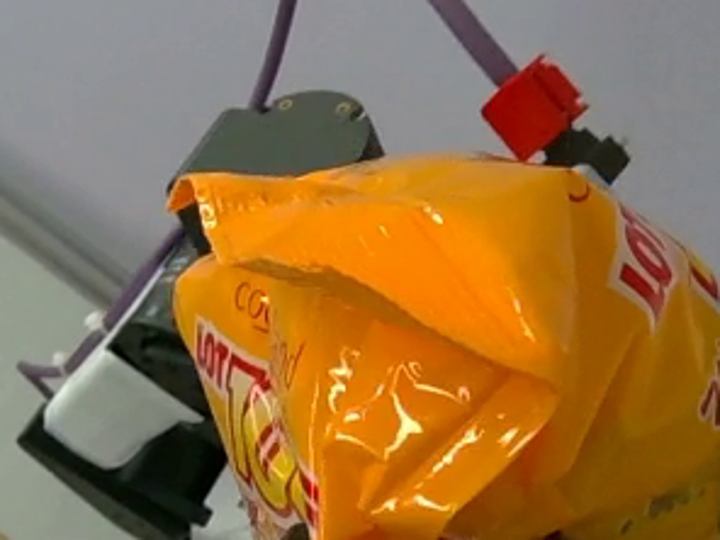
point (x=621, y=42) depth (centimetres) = 64.4
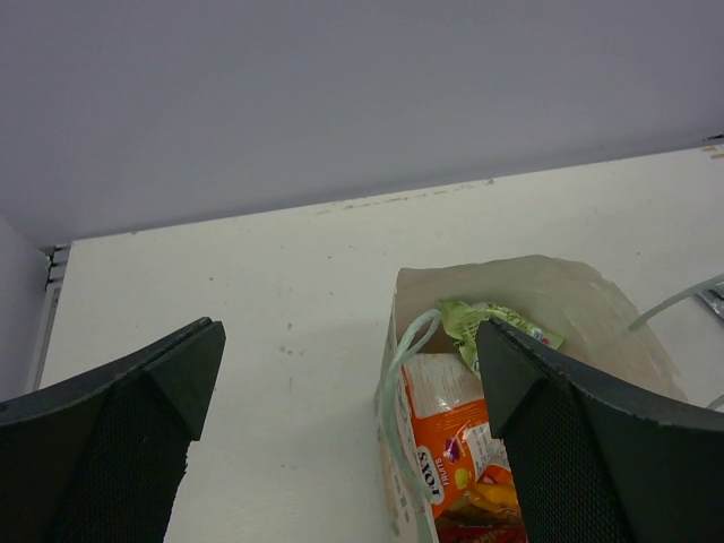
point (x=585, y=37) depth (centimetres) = 55.3
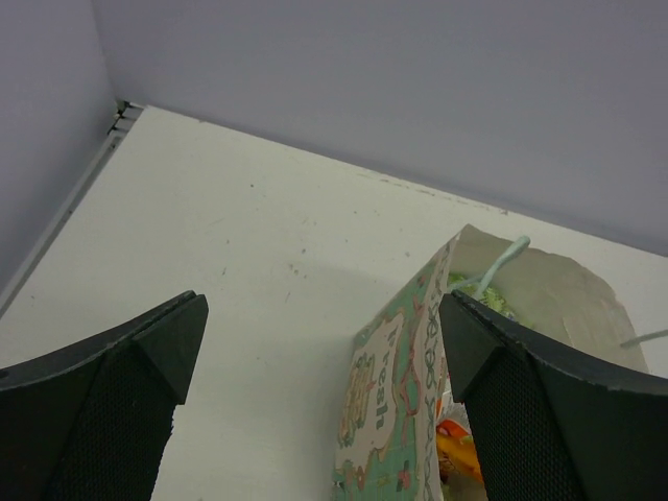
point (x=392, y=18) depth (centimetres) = 51.6
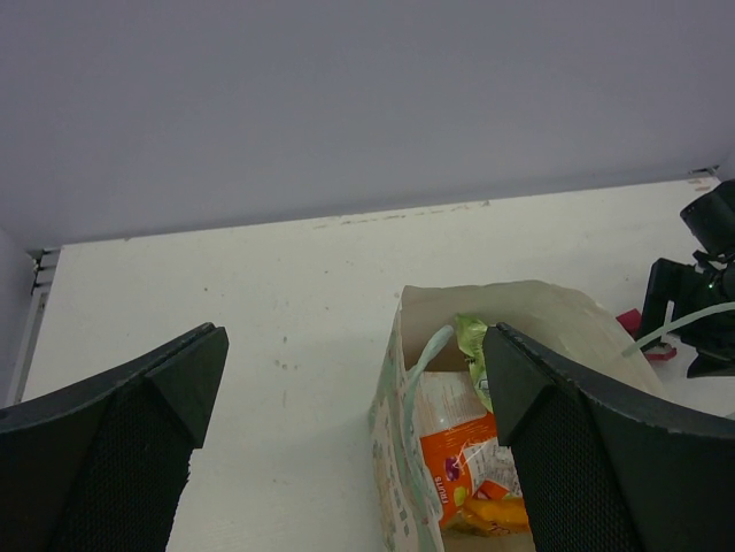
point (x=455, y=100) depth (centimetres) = 58.6
